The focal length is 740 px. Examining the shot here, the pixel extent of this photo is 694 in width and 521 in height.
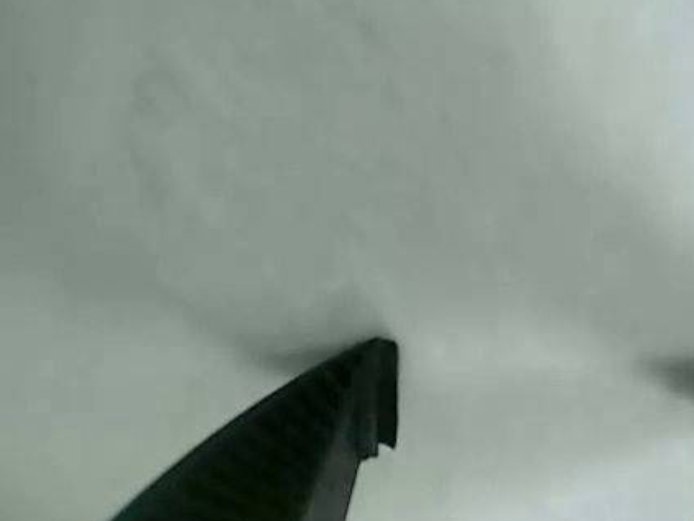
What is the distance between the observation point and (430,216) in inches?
4.20

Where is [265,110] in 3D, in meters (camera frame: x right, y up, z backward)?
(-0.011, 0.021, -0.104)

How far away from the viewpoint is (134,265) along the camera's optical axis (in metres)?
0.116

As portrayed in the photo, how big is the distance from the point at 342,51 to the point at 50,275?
5.7 centimetres

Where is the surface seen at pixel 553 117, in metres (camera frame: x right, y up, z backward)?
(0.028, 0.020, -0.099)

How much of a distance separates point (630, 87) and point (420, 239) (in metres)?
0.036

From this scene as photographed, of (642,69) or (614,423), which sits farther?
(614,423)

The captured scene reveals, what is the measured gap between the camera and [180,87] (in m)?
0.105

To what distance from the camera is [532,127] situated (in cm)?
10.0

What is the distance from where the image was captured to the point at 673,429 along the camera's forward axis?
11.5 centimetres

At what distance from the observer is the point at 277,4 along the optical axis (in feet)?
0.323

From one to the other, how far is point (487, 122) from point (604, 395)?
48 mm

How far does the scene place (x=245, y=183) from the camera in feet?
0.357

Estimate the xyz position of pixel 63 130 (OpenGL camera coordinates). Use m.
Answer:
(-0.039, 0.018, -0.109)

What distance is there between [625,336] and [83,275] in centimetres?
8.3

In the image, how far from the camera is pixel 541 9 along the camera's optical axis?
9.4cm

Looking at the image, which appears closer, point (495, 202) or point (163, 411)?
point (495, 202)

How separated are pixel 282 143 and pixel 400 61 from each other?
0.067 feet

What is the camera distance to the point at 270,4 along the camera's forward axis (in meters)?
0.099
